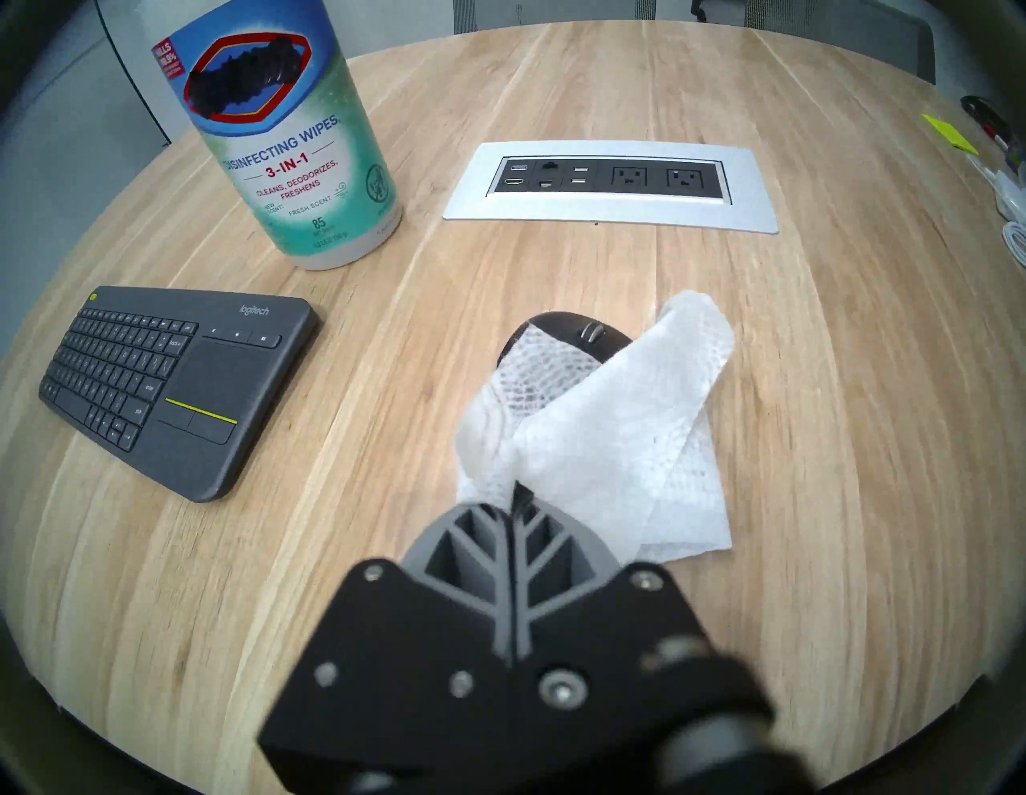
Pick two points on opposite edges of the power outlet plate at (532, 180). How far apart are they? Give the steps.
Real size ≈ 24.7 cm
Edge pixels: (462, 176), (765, 189)
Size in the image = √((765 - 462)² + (189 - 176)²) = 303 px
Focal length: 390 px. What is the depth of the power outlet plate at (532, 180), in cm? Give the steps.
Depth = focal length × real size / size in the image = 390 × 24.7 / 303 = 31.8 cm
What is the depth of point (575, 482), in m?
0.139
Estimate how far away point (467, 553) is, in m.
0.086
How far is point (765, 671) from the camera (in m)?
0.127
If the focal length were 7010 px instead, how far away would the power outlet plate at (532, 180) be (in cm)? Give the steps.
Depth = focal length × real size / size in the image = 7010 × 24.7 / 303 = 571.4 cm
